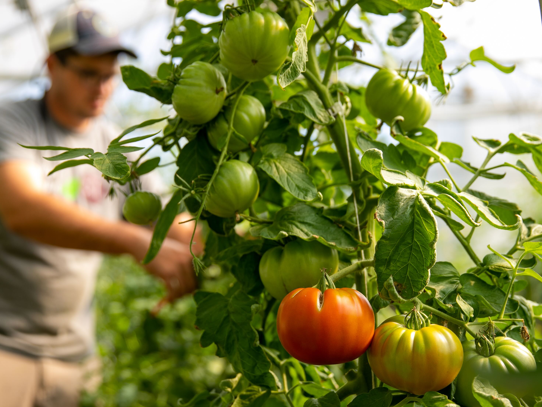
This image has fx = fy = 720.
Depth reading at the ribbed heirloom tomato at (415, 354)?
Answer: around 71.8 cm
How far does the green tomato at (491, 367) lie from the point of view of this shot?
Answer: around 71.2 cm
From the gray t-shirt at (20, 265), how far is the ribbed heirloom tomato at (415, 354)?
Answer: around 122.6 cm
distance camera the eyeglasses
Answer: around 180.4 cm
